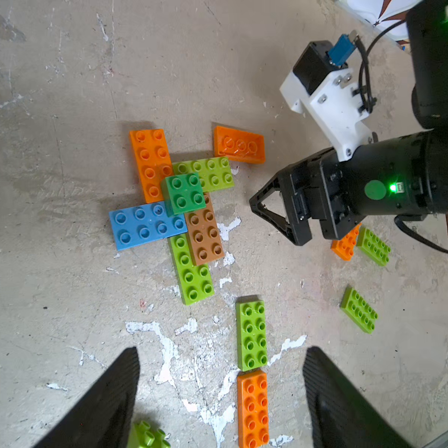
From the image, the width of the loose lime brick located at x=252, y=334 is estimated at 1.3 inches.
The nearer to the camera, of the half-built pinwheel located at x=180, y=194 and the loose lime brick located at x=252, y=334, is the half-built pinwheel.
